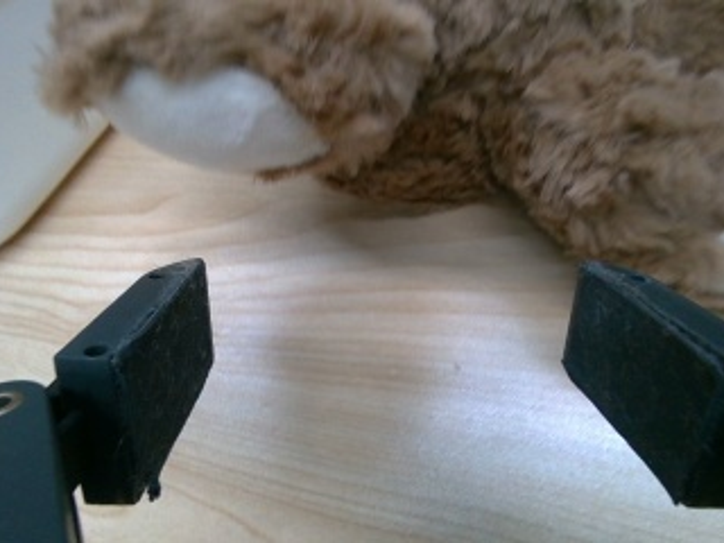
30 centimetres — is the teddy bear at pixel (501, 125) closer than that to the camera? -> yes
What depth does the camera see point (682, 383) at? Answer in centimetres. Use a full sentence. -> The estimated depth of point (682, 383) from the camera is 7.2 centimetres.
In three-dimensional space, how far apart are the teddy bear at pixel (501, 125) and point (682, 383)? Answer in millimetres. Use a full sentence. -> A string stretched from the teddy bear at pixel (501, 125) to point (682, 383) would measure 107 millimetres.
